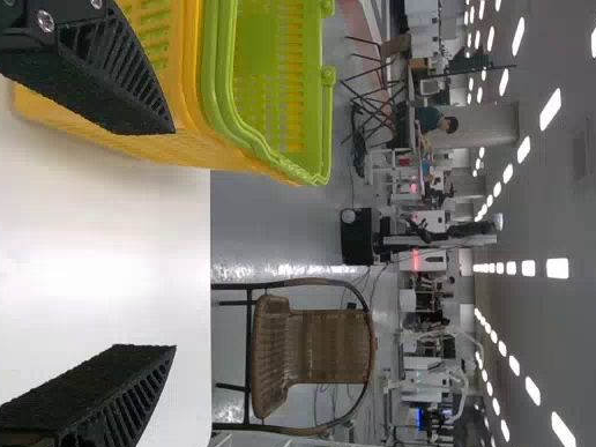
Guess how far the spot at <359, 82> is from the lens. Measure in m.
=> ~5.921 meters
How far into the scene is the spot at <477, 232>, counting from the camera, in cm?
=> ~443.2 centimeters
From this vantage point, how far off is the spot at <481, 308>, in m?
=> ~9.107 meters
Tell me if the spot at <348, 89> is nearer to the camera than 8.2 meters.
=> yes
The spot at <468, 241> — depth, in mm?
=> ~4474 millimeters
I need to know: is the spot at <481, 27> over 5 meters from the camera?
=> yes
